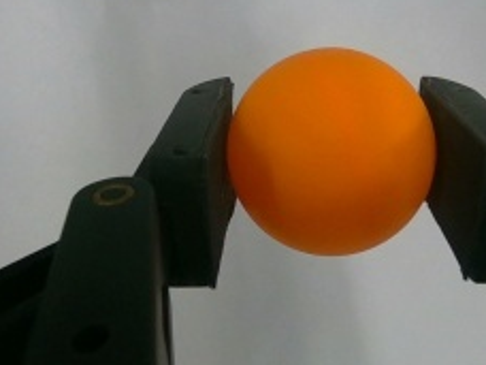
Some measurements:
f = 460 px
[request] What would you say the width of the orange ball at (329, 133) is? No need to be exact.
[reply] roughly 4cm
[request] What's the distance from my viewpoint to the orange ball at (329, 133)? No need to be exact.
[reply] roughly 9cm
